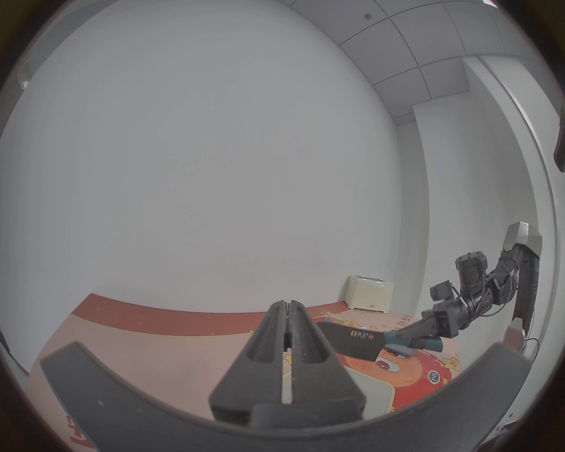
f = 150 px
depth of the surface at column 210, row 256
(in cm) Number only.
38.1
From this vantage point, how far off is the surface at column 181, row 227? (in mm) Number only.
334
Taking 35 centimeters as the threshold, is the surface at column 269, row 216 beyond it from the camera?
Yes.
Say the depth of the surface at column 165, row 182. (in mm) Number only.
303
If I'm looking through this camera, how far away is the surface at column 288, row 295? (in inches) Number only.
21.4
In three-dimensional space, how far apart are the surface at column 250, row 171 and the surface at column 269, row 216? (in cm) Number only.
14.9
